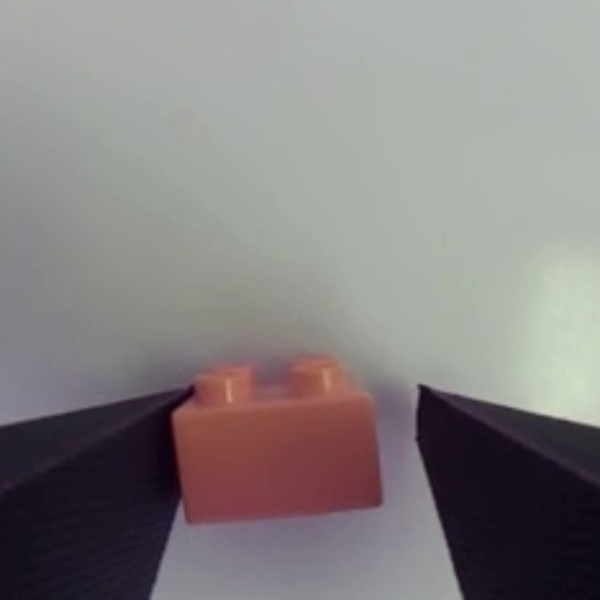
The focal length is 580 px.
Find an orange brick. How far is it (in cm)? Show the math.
Location: (280, 447)
Endpoints: (176, 450), (377, 428)
Size in pixels = sqrt((377 - 176)^2 + (450 - 428)^2) = 202 px
Real size ≈ 3.6 cm
Distance = focal length * real size / size in pixels = 580 * 3.6 / 202 = 10.3 cm
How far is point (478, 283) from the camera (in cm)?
12.1
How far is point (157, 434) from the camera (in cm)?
9.5
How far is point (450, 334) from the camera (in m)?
0.120
